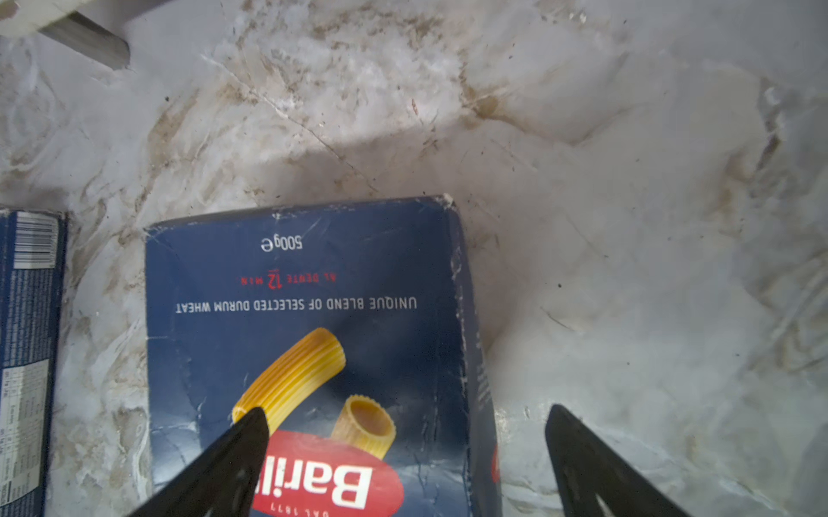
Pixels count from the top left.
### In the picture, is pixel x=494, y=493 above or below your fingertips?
Below

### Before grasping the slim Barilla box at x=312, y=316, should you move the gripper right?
No

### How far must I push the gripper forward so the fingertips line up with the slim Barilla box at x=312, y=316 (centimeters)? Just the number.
2.7

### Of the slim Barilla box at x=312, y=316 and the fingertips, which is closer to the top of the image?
The slim Barilla box at x=312, y=316

